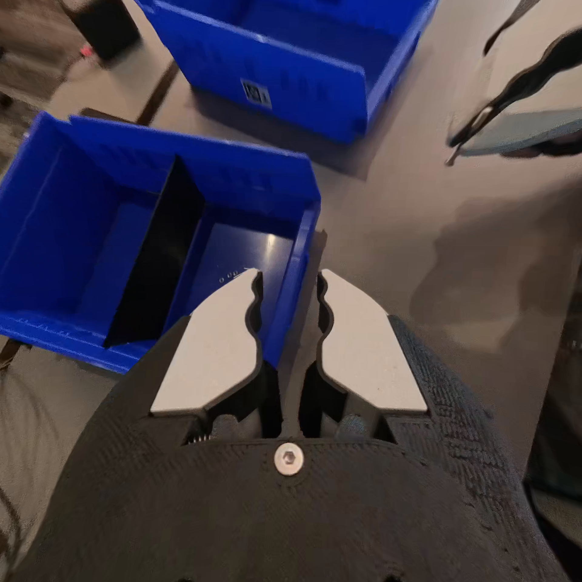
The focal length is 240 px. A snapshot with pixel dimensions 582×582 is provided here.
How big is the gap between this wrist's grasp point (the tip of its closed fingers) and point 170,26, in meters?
0.348

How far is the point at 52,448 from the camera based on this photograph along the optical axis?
285 millimetres

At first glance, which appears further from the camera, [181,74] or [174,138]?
[181,74]

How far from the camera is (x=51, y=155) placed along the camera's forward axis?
258 millimetres

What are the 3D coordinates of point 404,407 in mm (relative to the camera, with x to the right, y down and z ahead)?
(29, 30, 62)

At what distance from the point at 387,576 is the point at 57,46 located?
240.0cm

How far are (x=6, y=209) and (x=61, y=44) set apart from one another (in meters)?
2.054

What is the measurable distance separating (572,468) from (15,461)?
0.640m

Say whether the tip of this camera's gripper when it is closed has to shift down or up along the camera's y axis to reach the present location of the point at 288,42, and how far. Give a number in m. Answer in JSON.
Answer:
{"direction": "up", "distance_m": 0.357}

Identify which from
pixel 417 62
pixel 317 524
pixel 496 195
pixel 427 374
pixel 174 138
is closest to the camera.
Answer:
pixel 317 524

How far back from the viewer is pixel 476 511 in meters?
0.043

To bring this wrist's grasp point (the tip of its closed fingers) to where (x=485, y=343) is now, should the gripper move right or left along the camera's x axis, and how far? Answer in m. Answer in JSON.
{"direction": "right", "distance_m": 0.210}

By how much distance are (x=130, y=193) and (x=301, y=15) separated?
1.212 ft

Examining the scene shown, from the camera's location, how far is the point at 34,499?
27.6cm

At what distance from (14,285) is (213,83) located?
0.343m

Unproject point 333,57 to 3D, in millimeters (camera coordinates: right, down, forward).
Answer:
(61, -333, 348)

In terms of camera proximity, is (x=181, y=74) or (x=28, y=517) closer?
(x=28, y=517)

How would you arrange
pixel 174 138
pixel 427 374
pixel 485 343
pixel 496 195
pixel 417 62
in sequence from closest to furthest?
pixel 427 374 → pixel 174 138 → pixel 485 343 → pixel 496 195 → pixel 417 62

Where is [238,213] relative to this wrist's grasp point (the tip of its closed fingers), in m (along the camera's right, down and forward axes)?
(-0.067, -0.090, 0.171)

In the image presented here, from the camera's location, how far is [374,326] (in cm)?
8.9

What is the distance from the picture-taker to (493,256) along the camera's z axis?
0.915 ft

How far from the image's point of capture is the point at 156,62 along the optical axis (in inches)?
14.89

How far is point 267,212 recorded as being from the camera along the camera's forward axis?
303 millimetres

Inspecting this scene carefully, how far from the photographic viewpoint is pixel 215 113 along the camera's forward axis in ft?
1.149

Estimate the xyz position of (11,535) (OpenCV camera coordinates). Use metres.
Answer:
(-0.311, 0.271, 0.271)

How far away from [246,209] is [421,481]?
1.014 feet

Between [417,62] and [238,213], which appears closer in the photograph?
[238,213]
